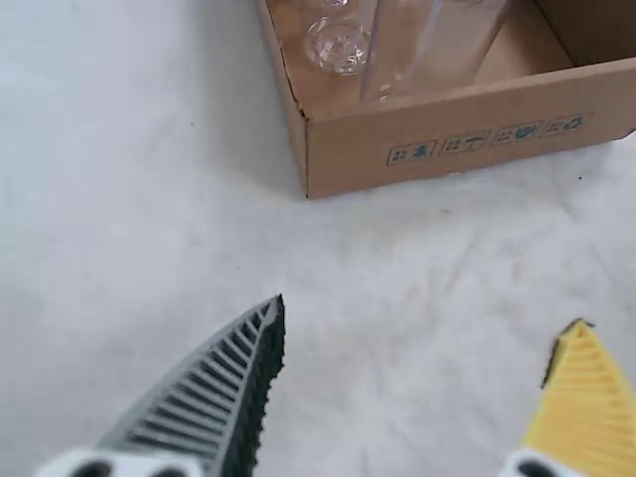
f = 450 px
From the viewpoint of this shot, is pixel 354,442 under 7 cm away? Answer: No
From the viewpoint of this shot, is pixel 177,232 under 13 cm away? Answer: No
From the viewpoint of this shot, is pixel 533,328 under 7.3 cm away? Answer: No
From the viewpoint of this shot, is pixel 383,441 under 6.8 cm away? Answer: No
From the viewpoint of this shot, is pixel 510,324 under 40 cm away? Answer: Yes
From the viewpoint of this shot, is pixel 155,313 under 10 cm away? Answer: No
